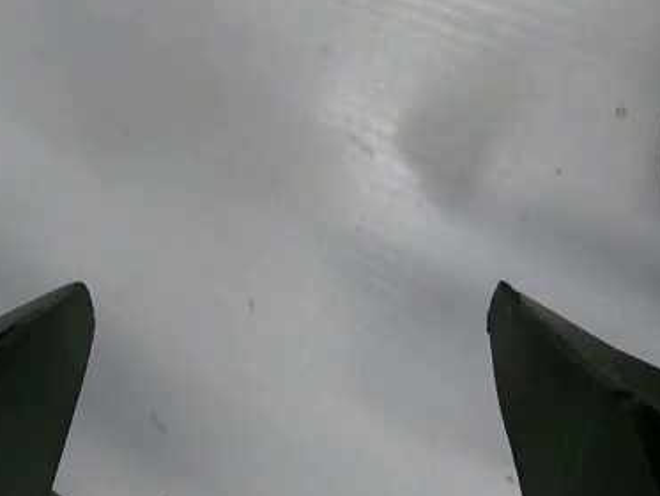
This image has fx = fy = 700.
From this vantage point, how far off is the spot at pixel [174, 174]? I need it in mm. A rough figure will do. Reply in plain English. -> The distance between the lens and the spot at pixel [174, 174] is 248 mm.
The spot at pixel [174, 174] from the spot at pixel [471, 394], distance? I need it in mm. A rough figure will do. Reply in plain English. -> Measured point to point, the spot at pixel [174, 174] and the spot at pixel [471, 394] are 127 mm apart.
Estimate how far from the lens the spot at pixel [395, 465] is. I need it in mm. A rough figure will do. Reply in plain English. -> From the lens, the spot at pixel [395, 465] is about 251 mm away.
